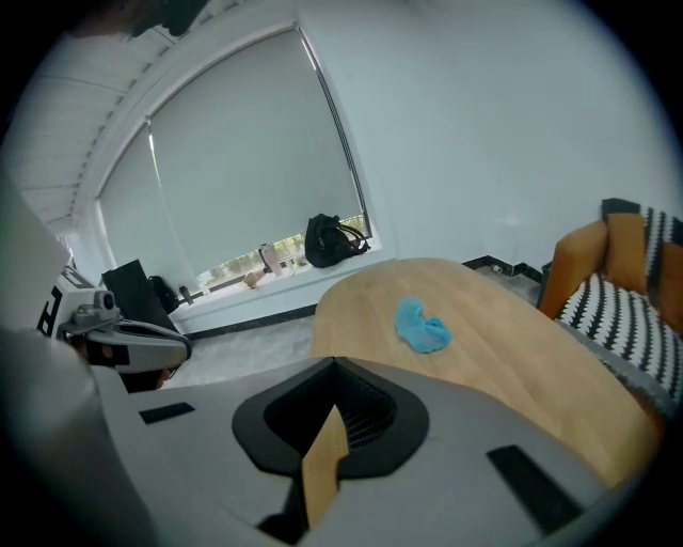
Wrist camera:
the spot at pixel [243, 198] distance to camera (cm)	109.6
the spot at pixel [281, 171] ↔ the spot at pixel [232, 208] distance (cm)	50.3
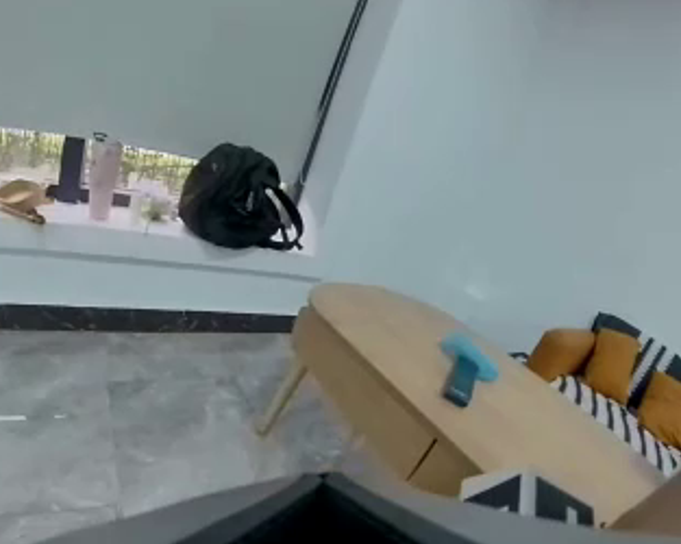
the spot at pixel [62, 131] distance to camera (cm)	84.5
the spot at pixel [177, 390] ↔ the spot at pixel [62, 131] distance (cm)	93.3
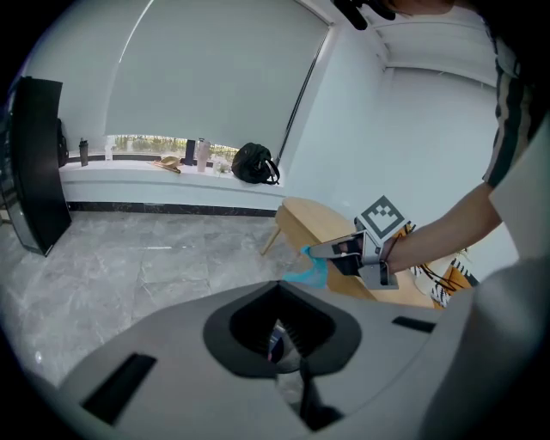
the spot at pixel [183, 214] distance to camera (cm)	102.0
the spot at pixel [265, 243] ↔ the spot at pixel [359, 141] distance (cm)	179.5
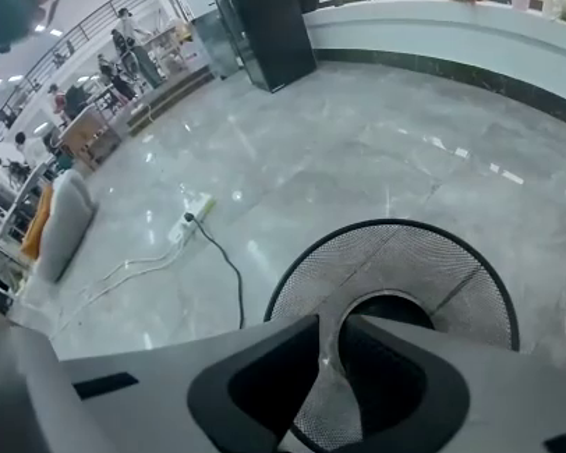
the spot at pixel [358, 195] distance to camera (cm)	55.5
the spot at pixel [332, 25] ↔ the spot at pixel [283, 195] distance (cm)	133.0
